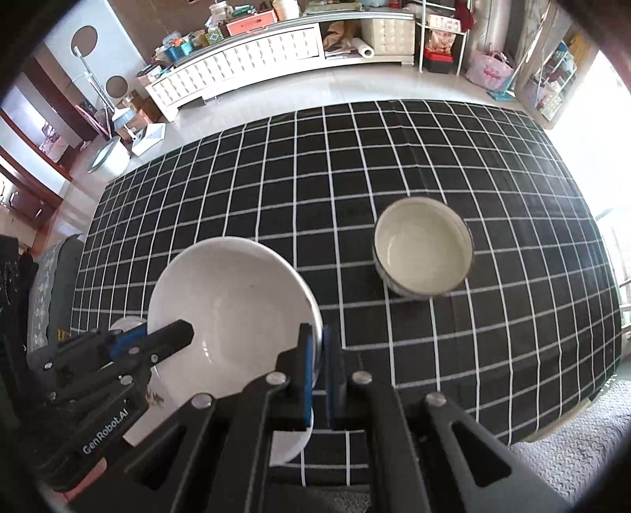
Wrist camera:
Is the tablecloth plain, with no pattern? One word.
No
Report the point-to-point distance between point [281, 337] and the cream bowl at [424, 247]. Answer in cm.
17.5
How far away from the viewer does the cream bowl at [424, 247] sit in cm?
23.3
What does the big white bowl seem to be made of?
It seems to be made of glazed ceramic.
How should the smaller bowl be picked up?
Gently, by its rim.
